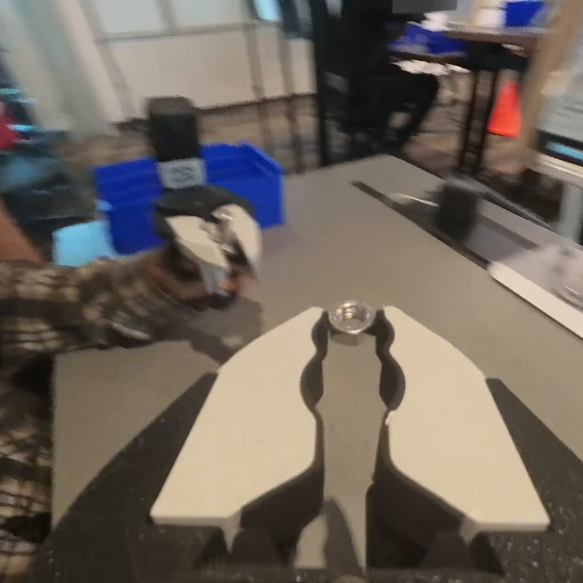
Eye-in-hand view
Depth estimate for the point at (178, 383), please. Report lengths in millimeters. 447 mm, roughly.
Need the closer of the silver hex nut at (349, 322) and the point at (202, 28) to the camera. The silver hex nut at (349, 322), by the look of it.
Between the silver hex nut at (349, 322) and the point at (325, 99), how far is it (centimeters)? ~150.6 cm
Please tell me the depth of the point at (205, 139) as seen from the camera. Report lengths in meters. It's roughly 4.203 m from the lens.
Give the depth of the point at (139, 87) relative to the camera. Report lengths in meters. Depth: 4.826 m.
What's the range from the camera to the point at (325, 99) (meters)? About 1.465 m from the camera.
